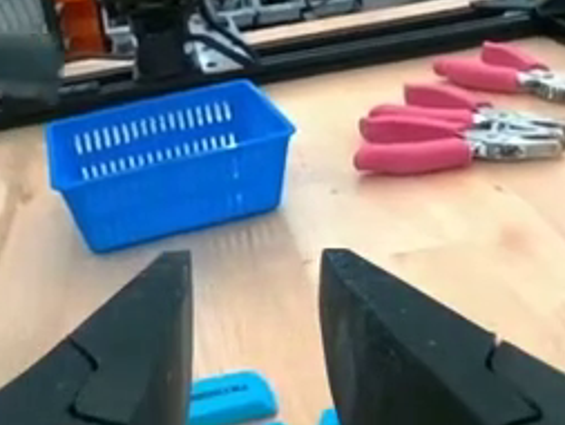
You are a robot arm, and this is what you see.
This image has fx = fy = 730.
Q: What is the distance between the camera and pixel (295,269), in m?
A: about 0.42 m
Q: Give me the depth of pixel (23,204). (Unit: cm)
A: about 52 cm
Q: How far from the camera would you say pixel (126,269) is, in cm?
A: about 43 cm
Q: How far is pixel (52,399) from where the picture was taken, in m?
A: about 0.06 m
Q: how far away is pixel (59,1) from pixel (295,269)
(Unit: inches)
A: about 96 in
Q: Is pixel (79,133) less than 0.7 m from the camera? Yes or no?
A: yes
